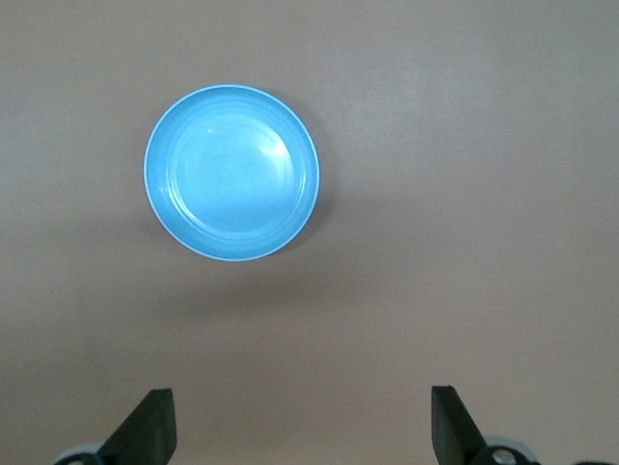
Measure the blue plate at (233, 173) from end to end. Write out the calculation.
Actual size ≈ 19.5 cm
Endpoints: (231, 86), (231, 260)
Size in the image = 260 - 86 = 174 px
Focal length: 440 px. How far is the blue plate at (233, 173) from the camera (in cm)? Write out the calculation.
Distance from the camera = focal length * actual size / size in the image = 440 * 19.5 / 174 = 49.3 cm
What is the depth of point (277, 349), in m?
0.550
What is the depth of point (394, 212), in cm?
52.1
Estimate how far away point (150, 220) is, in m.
0.523
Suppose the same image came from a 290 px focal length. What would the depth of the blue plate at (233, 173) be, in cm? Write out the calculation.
Distance from the camera = focal length * actual size / size in the image = 290 * 19.5 / 174 = 32.5 cm
